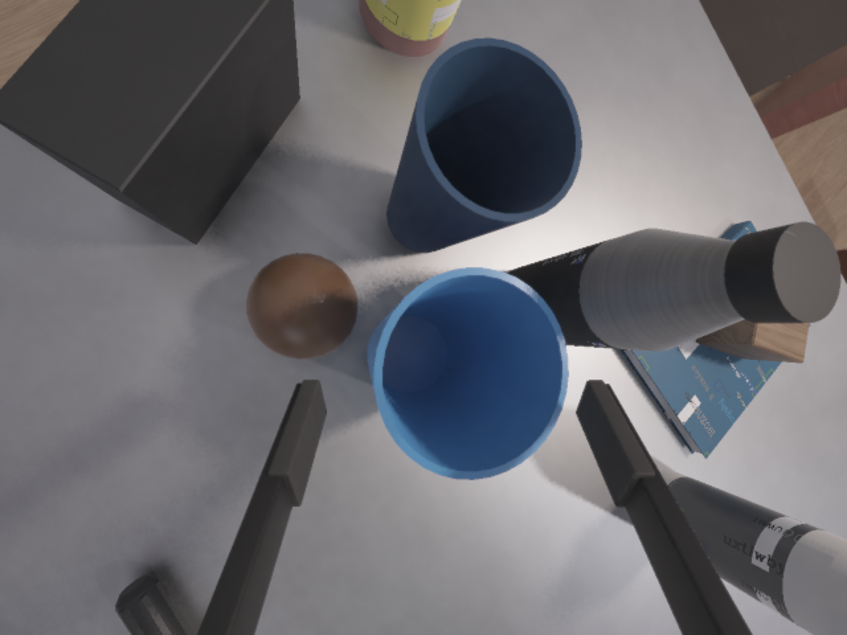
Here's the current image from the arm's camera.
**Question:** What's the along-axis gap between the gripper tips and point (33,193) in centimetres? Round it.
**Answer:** 10 cm

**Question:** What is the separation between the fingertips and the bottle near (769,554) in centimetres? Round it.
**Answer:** 23 cm

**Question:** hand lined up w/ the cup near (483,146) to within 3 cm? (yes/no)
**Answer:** no

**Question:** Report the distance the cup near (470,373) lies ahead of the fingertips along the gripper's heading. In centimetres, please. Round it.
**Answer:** 6 cm

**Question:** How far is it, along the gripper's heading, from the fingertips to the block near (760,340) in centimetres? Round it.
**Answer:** 11 cm

